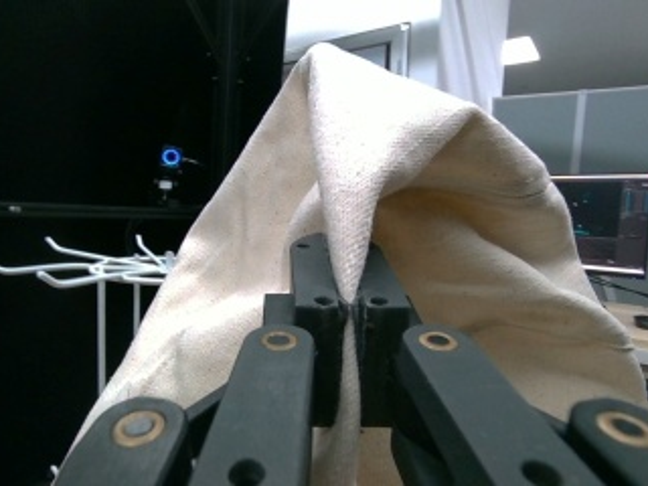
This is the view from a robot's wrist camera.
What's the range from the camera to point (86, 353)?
4.3ft
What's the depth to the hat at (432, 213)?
0.5ft
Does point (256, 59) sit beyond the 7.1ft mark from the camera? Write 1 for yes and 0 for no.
0
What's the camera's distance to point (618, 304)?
5.5ft
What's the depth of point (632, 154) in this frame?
6.0ft
